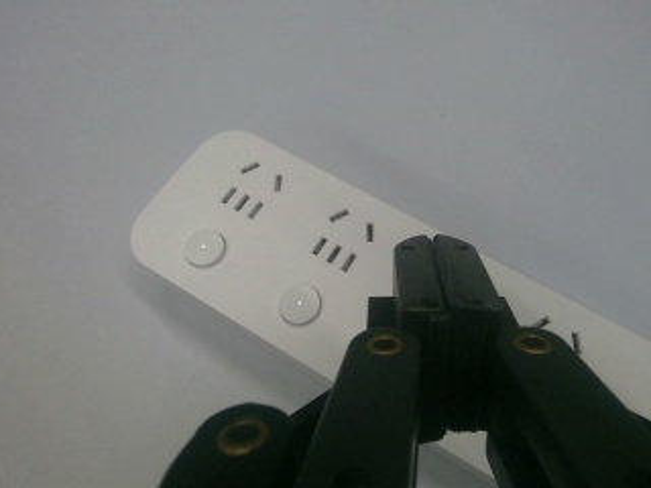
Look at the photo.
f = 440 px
To fit around the round white button @ 300,306, the fingers should spread 1.4 centimetres.
